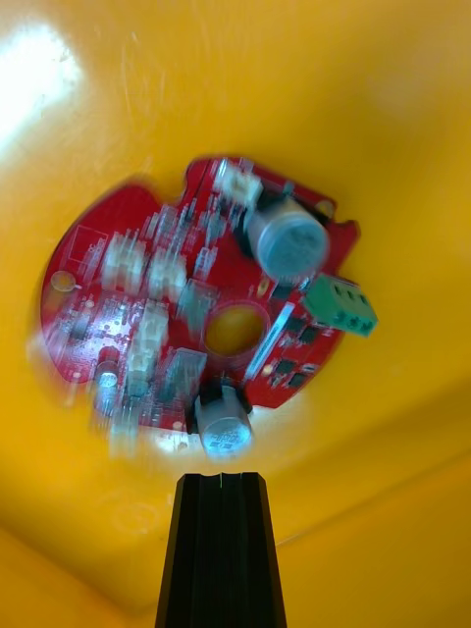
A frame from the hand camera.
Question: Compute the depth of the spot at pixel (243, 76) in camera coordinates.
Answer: 3.7 in

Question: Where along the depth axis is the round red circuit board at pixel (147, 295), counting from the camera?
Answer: 4.2 in

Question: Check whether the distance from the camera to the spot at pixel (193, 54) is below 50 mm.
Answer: no

